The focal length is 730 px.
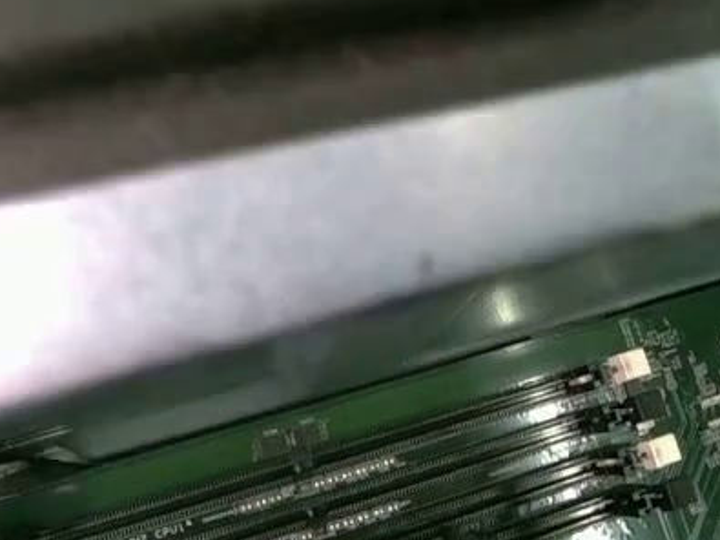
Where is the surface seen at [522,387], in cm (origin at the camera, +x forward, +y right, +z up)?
(17.7, 4.0, -2.9)

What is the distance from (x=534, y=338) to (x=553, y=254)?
158 millimetres

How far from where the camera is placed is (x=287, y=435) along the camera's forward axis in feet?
0.557

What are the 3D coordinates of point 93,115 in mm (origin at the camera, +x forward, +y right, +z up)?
(26, -9, 5)

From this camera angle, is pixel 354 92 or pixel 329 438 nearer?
pixel 354 92

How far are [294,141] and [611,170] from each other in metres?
0.012

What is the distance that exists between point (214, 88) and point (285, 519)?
0.152 meters

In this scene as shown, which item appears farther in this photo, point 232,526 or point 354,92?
point 232,526

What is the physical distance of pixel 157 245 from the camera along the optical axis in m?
0.026

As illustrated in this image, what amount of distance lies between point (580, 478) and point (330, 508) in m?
0.061

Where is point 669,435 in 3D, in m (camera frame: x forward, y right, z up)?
(0.161, 0.072, -0.038)

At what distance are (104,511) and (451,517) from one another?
0.079 metres

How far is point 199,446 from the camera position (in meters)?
0.168

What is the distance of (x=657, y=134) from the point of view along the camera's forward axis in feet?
0.094

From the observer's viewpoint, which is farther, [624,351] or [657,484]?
[624,351]

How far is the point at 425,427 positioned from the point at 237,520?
0.158 feet

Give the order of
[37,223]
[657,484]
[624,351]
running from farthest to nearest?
[624,351] > [657,484] > [37,223]

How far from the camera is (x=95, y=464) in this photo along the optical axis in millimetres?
166

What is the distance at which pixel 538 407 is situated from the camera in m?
0.175

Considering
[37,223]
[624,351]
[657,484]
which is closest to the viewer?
[37,223]

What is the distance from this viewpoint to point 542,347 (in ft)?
0.593

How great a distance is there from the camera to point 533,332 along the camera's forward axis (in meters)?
0.179

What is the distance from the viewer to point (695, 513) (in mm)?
175
